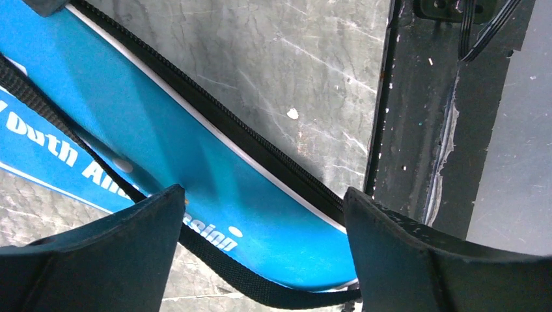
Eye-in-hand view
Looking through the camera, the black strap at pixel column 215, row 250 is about 0.175 metres away.
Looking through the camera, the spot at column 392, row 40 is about 0.231 metres away.
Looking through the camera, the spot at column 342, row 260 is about 0.176 metres away.
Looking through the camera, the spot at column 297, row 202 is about 0.152 metres away.
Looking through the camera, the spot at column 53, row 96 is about 0.126 metres away.
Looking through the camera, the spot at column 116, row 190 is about 0.172 metres away.
